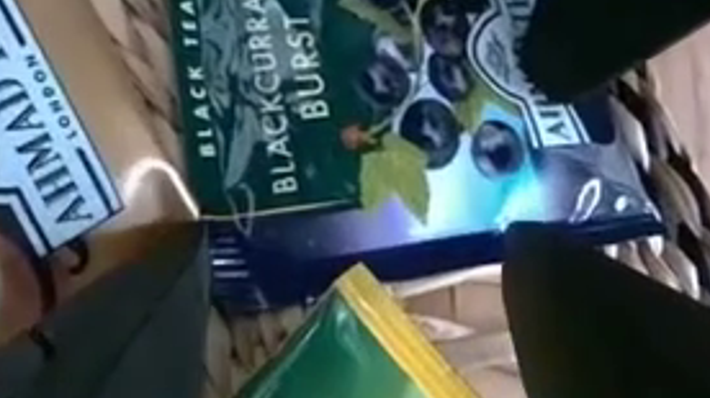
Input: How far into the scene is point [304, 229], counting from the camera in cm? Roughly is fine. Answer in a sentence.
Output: Seen from the camera, point [304, 229] lies at a depth of 11 cm.
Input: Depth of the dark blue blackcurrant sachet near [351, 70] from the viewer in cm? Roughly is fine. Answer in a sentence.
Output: Seen from the camera, the dark blue blackcurrant sachet near [351, 70] lies at a depth of 12 cm.
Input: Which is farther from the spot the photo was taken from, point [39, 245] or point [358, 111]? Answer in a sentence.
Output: Depth comparison of point [39, 245] and point [358, 111]: the farther is point [358, 111].
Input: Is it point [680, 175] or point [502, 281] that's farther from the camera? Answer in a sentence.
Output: Comparing point [680, 175] with point [502, 281], the object at greater depth is point [680, 175].
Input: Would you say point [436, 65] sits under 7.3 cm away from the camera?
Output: No.
